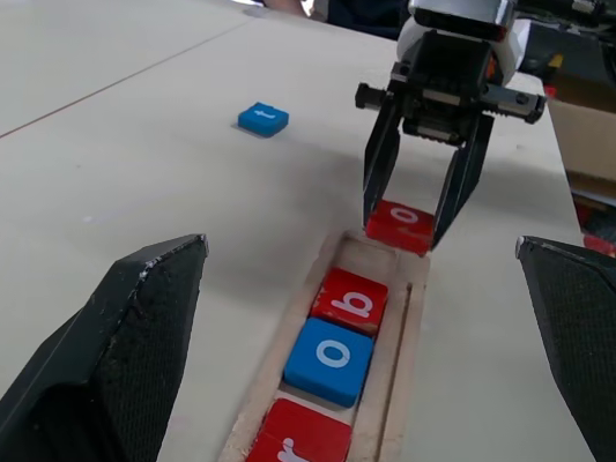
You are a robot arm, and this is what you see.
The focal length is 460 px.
Q1. Toward the red block at 296,456 in the image: is the blue block at 329,356 moved up or down?
A1. down

Q2. Is the blue block at 329,356 too wide to grasp if the fingers open to 3.2 inches?
A2. no

